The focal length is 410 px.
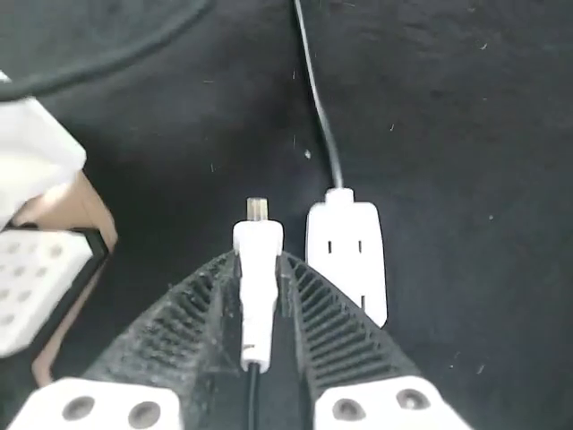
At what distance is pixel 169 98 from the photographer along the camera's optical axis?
0.619 ft

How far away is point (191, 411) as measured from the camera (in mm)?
77

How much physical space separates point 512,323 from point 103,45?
22.2 cm

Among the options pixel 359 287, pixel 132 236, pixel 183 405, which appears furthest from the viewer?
pixel 132 236

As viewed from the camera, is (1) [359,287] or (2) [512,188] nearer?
(1) [359,287]

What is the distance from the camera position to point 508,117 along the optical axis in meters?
0.187

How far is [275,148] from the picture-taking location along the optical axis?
186 millimetres

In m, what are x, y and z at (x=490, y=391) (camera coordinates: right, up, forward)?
(0.087, -0.076, 0.171)

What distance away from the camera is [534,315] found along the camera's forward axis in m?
0.176

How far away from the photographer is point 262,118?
0.614ft

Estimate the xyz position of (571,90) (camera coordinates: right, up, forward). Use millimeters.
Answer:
(134, 55, 188)

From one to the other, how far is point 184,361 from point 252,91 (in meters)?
0.136

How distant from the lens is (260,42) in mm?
191

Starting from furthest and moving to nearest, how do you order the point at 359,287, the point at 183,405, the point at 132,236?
the point at 132,236, the point at 359,287, the point at 183,405

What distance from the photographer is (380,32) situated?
192 millimetres

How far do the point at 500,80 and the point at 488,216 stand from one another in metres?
0.064

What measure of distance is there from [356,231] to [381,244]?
2.2 cm

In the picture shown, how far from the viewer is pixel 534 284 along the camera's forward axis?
0.178 metres

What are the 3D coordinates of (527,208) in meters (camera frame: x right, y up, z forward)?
(0.110, 0.001, 0.182)

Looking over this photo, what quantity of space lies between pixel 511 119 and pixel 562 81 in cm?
3.1

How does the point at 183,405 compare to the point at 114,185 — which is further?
the point at 114,185

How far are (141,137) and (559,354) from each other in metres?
0.206
